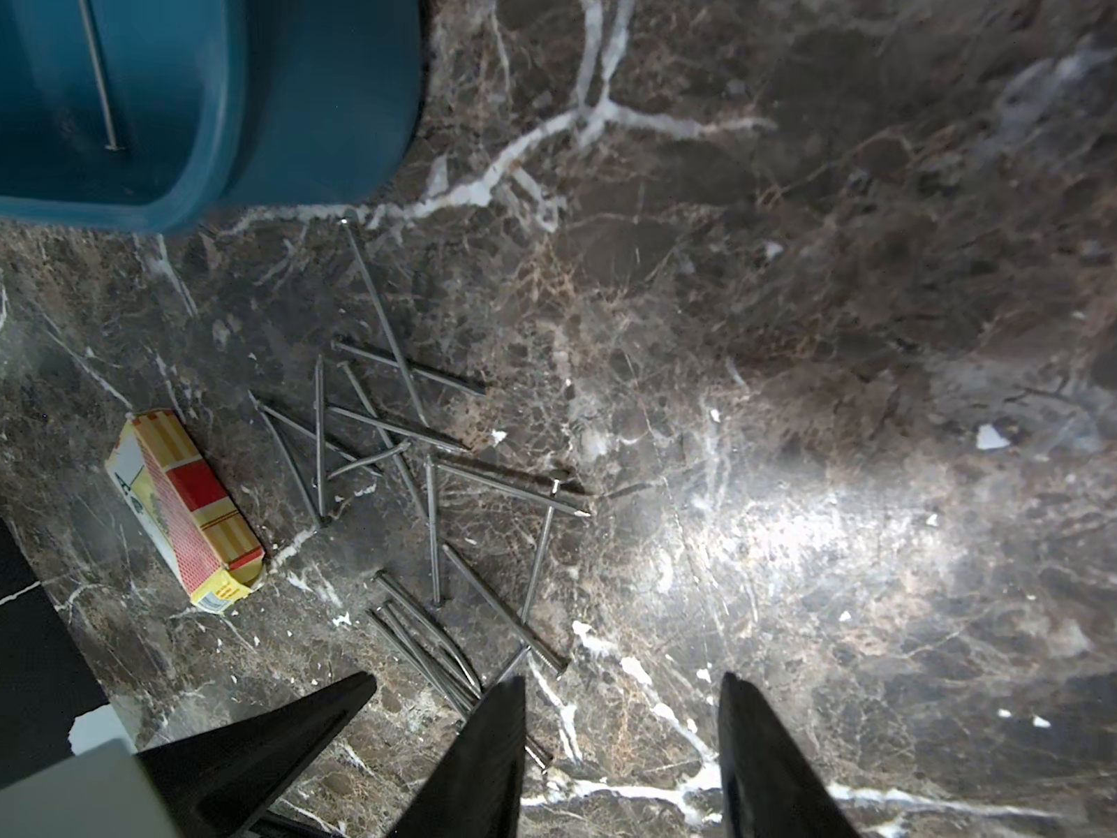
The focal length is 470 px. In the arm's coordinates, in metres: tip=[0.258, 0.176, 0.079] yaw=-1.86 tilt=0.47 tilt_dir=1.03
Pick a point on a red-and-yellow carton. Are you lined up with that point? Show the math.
Red-and-yellow carton: pixel (197, 528)
Where the gripper would land: (711, 529)
Offset right in the image: about -0.273 m
Offset up in the image: about -0.056 m
Image right, in the arm's axes = (cos(yaw), sin(yaw)) = (cos(-1.86), sin(-1.86)) = (-0.285, -0.958)
Image up, in the arm's axes = (-sin(yaw), cos(yaw)) = (0.958, -0.285)
Move = offset right * image right + offset up * image up = -0.273 * (-0.285, -0.958) + (-0.056) * (0.958, -0.285) = (0.024, 0.277) m
Goal = tip + move = (0.258, 0.176) + (0.024, 0.277) = (0.282, 0.453) m
Distance to move = sqrt(0.024^2 + 0.277^2) = 0.278 m
Lined up (within 0.02 m)? 0.278 >= 0.02, so no
